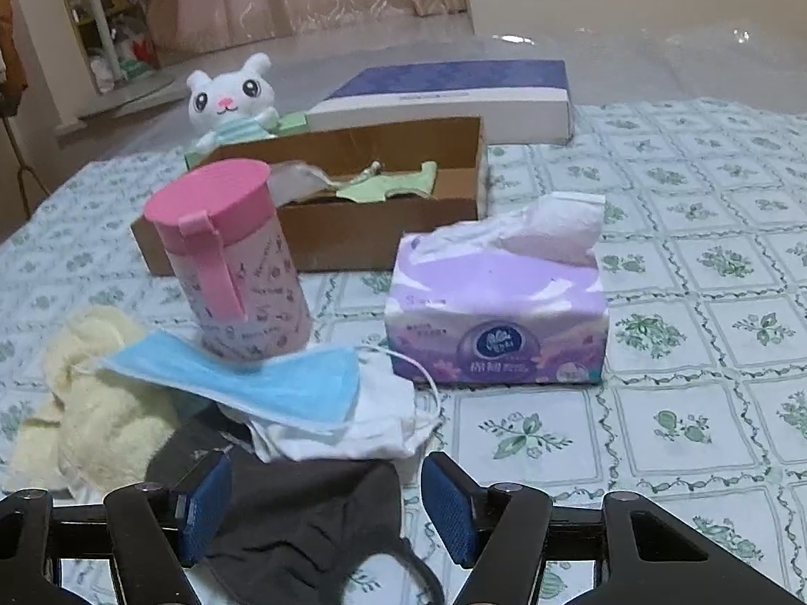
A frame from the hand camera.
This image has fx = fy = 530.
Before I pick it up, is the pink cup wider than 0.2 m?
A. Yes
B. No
B
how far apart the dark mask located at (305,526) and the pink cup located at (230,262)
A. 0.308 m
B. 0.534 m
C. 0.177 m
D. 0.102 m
C
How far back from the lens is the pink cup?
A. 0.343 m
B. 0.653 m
A
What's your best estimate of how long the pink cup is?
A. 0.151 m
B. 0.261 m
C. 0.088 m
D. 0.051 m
A
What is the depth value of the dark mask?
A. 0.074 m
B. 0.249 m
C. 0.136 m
B
